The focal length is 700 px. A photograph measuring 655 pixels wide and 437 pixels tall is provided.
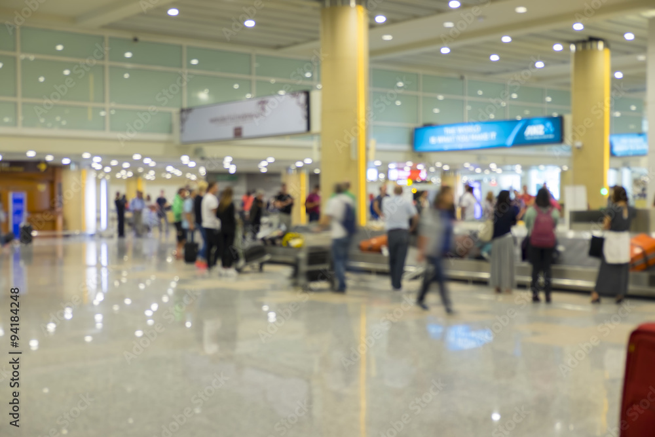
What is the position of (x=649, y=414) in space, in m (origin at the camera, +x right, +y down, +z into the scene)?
(1.20, 0.73, 2.61)

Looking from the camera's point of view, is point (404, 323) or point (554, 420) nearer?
point (554, 420)

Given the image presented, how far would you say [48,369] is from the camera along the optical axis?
575cm

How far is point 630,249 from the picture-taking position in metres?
9.99

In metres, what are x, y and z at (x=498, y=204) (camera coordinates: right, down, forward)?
(2.46, -0.20, 10.08)

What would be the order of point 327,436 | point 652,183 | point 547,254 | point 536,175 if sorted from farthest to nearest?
point 536,175, point 652,183, point 547,254, point 327,436

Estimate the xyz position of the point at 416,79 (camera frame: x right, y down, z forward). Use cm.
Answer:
(371, -580, 2930)

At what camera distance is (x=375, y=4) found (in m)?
18.3

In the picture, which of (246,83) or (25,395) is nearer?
(25,395)

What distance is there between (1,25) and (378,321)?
57.9 ft

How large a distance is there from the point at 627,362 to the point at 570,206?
1669cm

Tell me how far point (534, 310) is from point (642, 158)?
25057mm

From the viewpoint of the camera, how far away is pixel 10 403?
4754mm

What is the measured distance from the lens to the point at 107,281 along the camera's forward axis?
39.4ft

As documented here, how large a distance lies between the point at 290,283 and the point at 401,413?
7418mm

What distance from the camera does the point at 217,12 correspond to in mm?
19922

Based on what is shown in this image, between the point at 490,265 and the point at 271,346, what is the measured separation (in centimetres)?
510

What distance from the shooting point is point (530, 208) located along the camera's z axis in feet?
37.9

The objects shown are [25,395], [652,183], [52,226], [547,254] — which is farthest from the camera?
[52,226]

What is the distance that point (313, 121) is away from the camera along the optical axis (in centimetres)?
1803

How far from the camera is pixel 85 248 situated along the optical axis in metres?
20.6

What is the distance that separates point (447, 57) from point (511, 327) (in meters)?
20.7

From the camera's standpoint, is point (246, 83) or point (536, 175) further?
point (536, 175)
